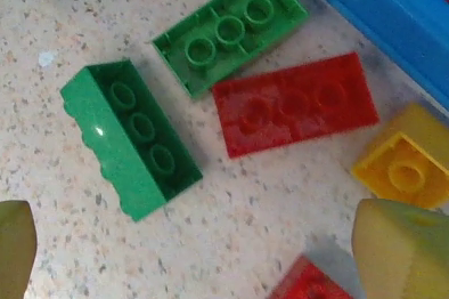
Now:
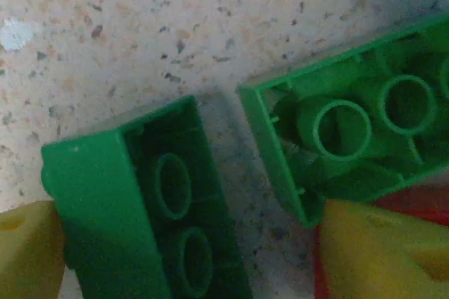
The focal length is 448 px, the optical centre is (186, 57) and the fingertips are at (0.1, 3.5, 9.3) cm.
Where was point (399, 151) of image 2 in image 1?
[233, 51]
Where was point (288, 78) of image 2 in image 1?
[166, 32]
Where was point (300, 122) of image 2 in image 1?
[181, 54]
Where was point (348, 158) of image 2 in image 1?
[203, 60]
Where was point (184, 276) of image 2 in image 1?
[136, 131]
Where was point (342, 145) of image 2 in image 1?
[201, 57]
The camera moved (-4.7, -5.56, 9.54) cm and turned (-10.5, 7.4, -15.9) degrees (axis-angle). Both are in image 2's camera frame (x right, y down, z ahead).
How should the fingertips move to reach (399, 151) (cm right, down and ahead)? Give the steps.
Match in image 1: (233, 51)
Lens distortion: small
Without the rotation = (233, 51) rotated by (10.5, -7.4, 15.9) degrees = (187, -26)
Parallax in x = 187 - 399 = -212 px
Pixels from centre = 187 - 186 = 1 px
Depth = (focal length * move right - pixels from centre * move ahead) / parallax = (448 * (-4.7) - 1 * 9.54) / (-212) = (-2105.6 - 9.54) / (-212) = -2115.14 / (-212) = 10.0 cm
Right of the camera = (x - centre x) * depth / focal length = (399 - 186) * 10.0 / 448 = 4.8 cm
Down from the camera = (y - centre y) * depth / focal length = (151 - 57) * 10.0 / 448 = 2.1 cm
From the fingertips = (right, down, depth) - fingertips = (4.8, 2.1, 10.0) - (0.1, 3.5, 9.3) = (4.7, -1.4, 0.7) cm
Would the fingertips close on that exact spot? maybe
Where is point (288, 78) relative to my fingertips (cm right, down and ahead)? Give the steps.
Match in image 1: (166, 32)
Lens distortion: small
Without the rotation = (166, 32) rotated by (10.5, -7.4, 15.9) degrees = (126, -65)
Parallax in x = 126 - 288 = -162 px
Pixels from centre = 126 - 186 = -60 px
Depth = (focal length * move right - pixels from centre * move ahead) / parallax = (448 * (-4.7) - (-60) * 9.54) / (-162) = (-2105.6 - (-572.4)) / (-162) = -1533.2 / (-162) = 9.5 cm
Right of the camera = (x - centre x) * depth / focal length = (288 - 186) * 9.5 / 448 = 2.2 cm
Down from the camera = (y - centre y) * depth / focal length = (78 - 57) * 9.5 / 448 = 0.4 cm
From the fingertips = (right, down, depth) - fingertips = (2.2, 0.4, 9.5) - (0.1, 3.5, 9.3) = (2.1, -3.1, 0.2) cm
Would the fingertips close on that exact spot? no
